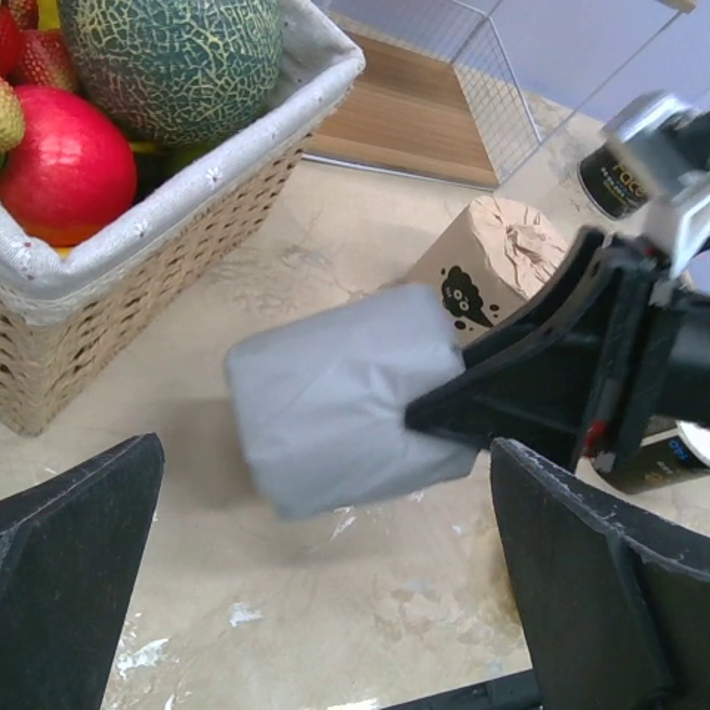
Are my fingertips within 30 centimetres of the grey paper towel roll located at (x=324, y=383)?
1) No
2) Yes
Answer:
2)
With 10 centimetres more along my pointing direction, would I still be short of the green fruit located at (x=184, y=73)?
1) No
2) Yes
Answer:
2)
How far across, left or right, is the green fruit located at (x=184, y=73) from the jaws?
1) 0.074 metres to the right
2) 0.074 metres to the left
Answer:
2)
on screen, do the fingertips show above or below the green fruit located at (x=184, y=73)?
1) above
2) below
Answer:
2)
